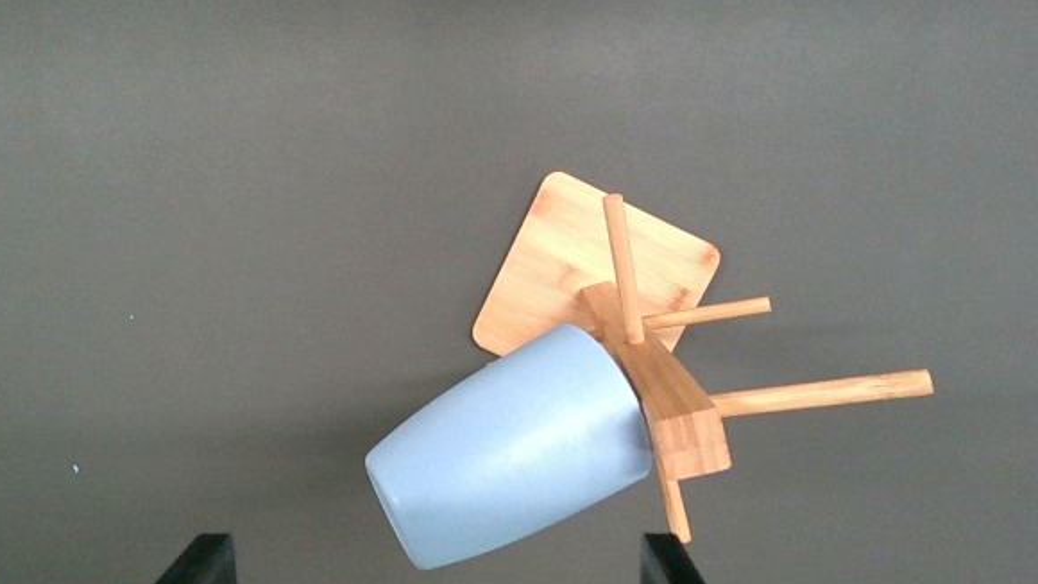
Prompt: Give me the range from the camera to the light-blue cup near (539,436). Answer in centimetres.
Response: 27.8 centimetres.

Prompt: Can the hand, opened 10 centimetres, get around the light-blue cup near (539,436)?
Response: Yes.

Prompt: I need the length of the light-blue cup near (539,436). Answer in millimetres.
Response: 111 millimetres.

